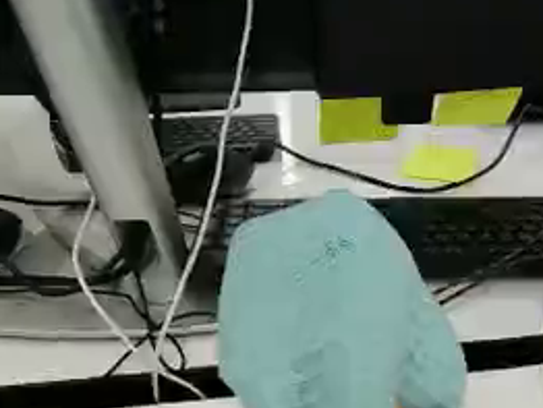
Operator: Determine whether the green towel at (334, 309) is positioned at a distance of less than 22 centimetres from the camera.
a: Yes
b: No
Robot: a
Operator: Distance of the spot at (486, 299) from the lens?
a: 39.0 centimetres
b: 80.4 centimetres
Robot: a
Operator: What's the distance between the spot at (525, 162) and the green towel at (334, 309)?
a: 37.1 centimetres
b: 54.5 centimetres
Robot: b
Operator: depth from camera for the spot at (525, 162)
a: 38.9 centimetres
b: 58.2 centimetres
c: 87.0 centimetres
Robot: b
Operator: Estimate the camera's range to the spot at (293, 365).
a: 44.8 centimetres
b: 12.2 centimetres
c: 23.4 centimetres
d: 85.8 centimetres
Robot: b
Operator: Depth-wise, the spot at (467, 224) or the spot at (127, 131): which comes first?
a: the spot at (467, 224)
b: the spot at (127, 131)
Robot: b
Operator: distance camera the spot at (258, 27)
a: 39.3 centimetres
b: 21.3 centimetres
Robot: a
